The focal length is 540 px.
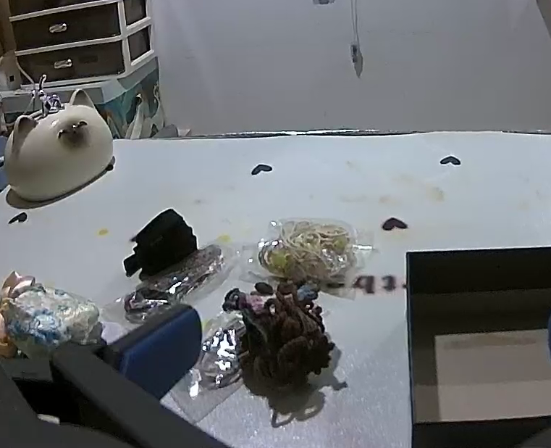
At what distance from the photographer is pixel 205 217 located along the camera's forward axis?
25.50 inches

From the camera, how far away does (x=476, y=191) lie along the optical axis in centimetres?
62.1

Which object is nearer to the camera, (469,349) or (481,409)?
(481,409)

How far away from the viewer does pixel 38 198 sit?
72.8 cm

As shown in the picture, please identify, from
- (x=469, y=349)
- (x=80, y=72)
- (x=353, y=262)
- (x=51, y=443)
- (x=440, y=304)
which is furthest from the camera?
(x=80, y=72)

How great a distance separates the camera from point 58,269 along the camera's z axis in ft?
1.918

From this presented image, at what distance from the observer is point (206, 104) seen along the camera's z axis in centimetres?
147.0

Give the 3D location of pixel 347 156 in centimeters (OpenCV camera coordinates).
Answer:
(10.0, -9.4, 74.1)

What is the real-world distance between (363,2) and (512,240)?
91.0cm

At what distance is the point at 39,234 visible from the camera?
2.157 ft

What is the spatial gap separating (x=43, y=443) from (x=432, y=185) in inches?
24.73

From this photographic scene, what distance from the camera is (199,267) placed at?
550mm

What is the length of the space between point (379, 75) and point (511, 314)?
3.310 ft

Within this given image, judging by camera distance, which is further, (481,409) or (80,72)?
(80,72)

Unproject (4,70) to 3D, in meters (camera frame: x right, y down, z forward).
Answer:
(-0.789, -0.405, 1.353)

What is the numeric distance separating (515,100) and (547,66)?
0.414ft

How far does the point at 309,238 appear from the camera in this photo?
52.9cm

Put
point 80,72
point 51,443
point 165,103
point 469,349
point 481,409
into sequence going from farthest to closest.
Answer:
1. point 165,103
2. point 80,72
3. point 469,349
4. point 481,409
5. point 51,443

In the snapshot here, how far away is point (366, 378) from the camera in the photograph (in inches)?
16.08

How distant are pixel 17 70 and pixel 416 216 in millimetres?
1218

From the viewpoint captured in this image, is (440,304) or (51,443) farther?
(440,304)

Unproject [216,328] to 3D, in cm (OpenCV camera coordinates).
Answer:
(-5.4, 9.2, 47.2)

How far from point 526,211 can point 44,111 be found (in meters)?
0.665
